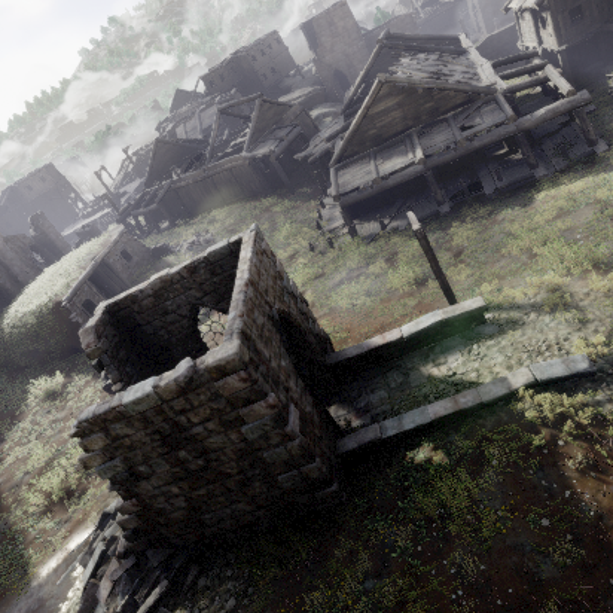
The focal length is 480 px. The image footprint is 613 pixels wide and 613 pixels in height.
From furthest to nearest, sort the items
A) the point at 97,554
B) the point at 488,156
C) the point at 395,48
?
the point at 395,48 → the point at 488,156 → the point at 97,554

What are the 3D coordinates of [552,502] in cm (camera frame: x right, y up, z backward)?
(434, -338, -933)

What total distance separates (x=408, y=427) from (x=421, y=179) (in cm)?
1608

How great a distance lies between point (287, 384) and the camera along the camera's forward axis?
11.1 m

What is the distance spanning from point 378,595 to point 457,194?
60.6 ft

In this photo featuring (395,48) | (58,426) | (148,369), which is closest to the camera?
(148,369)

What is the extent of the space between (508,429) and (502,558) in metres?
2.61

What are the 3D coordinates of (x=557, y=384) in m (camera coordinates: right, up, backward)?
(5.52, -1.63, -11.28)

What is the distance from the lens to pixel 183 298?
591 inches

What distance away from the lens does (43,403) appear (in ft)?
70.3

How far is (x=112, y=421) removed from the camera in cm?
1011

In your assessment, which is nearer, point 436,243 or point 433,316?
point 433,316

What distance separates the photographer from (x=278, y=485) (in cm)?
1128

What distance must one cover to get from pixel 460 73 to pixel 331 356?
58.7ft

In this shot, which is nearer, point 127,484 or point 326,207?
point 127,484

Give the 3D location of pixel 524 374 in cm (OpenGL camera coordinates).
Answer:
(489, -143, -1141)

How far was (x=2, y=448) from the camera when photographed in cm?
2001

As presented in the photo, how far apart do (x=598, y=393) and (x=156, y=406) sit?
9277mm

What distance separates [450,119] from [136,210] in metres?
29.1

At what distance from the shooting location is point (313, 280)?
23154 millimetres

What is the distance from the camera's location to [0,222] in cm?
6851

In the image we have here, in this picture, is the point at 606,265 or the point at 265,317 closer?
the point at 265,317

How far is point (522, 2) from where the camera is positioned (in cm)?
2844
